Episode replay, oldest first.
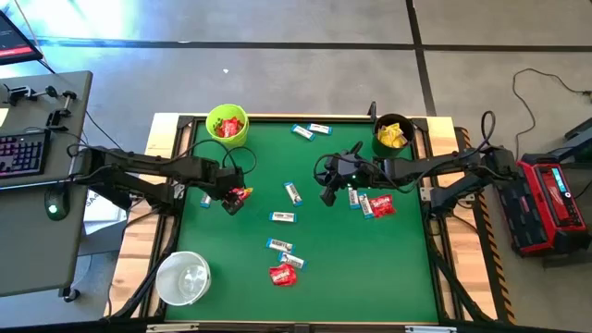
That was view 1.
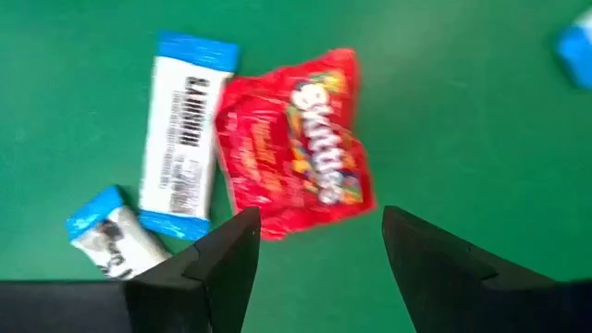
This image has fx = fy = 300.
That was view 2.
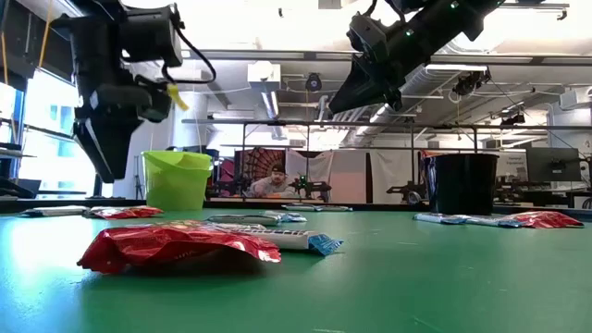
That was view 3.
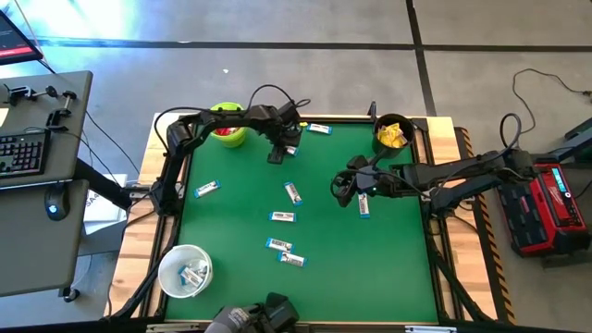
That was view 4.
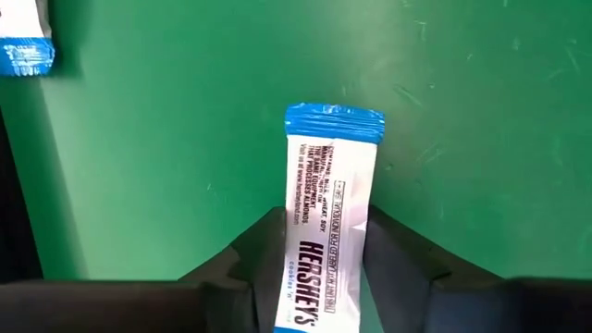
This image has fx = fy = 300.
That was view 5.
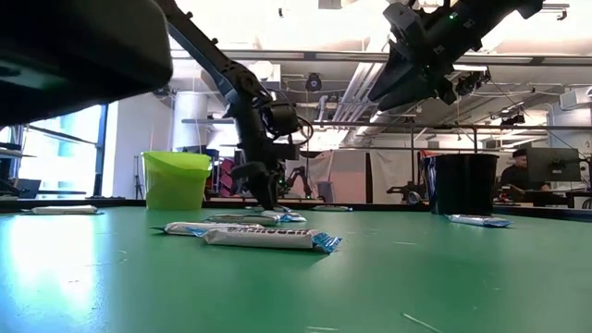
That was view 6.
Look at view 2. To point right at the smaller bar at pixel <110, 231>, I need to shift 9.8 centimeters to the left and 2.0 centimeters down.
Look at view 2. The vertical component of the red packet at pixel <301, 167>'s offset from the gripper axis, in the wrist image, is 0.9 centimeters up.
